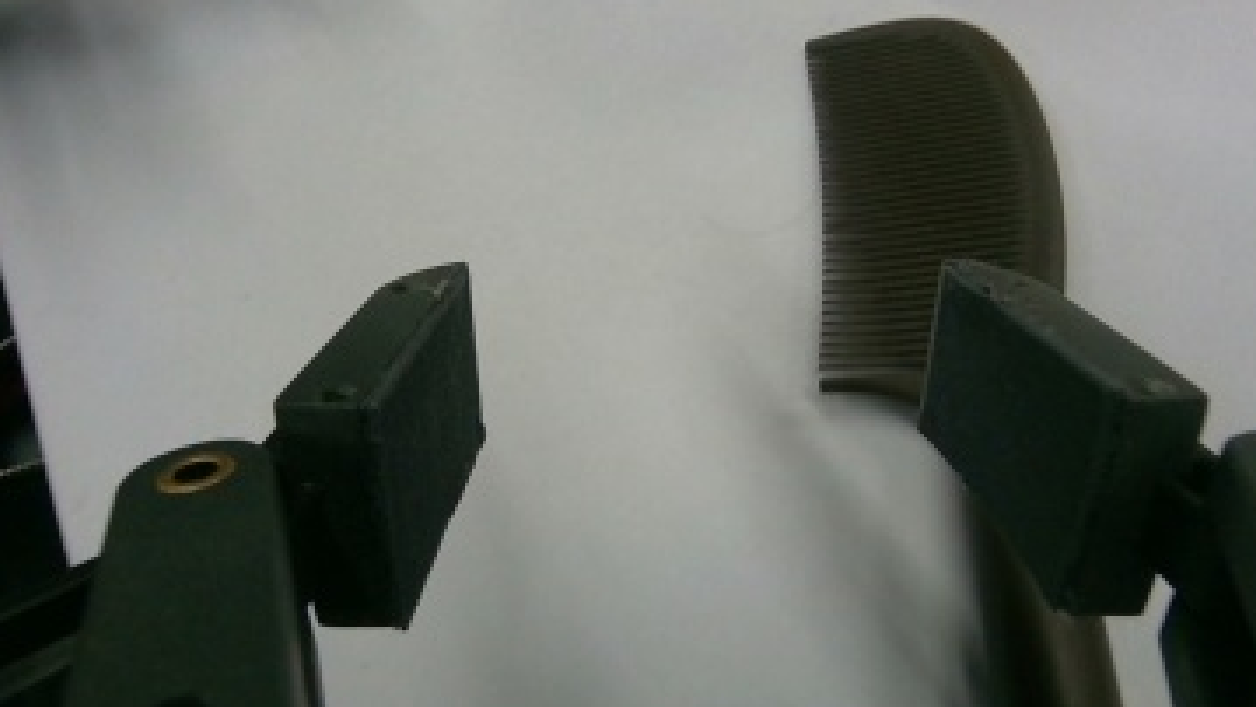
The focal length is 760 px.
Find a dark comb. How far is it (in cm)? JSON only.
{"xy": [932, 131], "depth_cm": 18.2}
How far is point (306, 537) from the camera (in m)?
0.072
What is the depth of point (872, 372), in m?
0.160
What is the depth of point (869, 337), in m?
0.163
